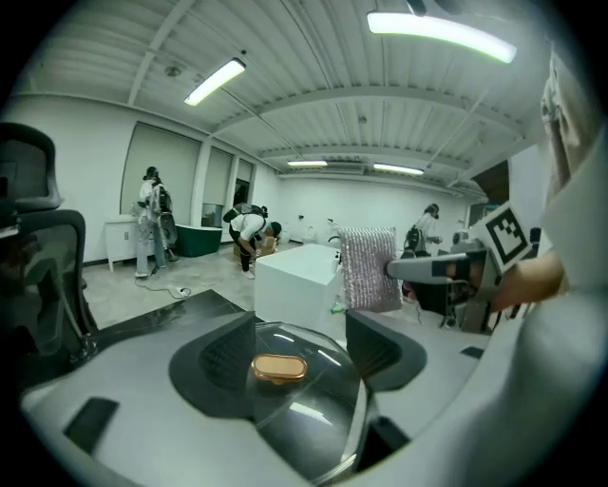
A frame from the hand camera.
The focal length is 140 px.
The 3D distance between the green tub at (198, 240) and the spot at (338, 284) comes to 8.6 ft.
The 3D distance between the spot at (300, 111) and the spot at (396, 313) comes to 11.5 ft.
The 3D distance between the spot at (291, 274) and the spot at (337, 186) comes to 13.6 ft.
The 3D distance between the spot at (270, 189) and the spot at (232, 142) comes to 6.8 ft.
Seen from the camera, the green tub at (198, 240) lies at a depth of 7.9 ft.
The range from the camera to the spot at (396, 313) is 5.1 ft.
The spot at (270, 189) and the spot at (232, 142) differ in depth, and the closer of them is the spot at (232, 142).
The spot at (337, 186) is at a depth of 14.8 ft.
